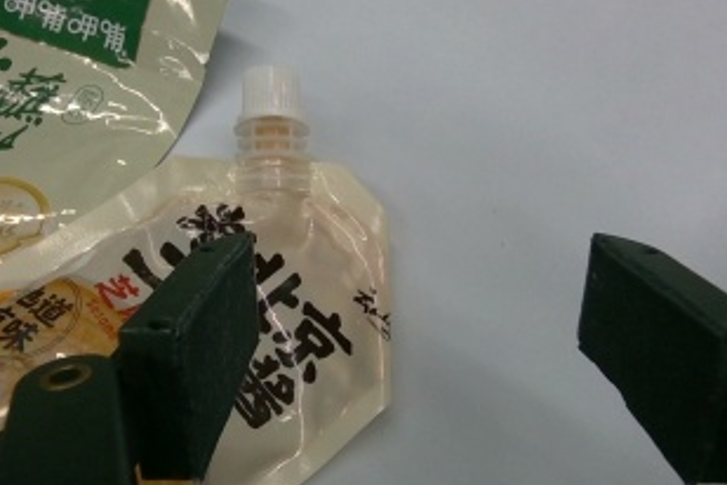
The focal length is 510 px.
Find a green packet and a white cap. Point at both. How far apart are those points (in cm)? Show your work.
Green packet: at (45, 43), depth ≈ 18.3 cm
White cap: at (271, 95), depth ≈ 18.5 cm
Gap across the image ≈ 8.3 cm
Depth gap = 18.5 − 18.3 = 0.2 cm
Straight-line distance = √(gap across the image² + depth gap²) = √(8.3² + 0.2²) = 8.3 cm
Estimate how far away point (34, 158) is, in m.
0.157
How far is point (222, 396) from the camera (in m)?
0.079
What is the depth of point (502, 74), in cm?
20.5
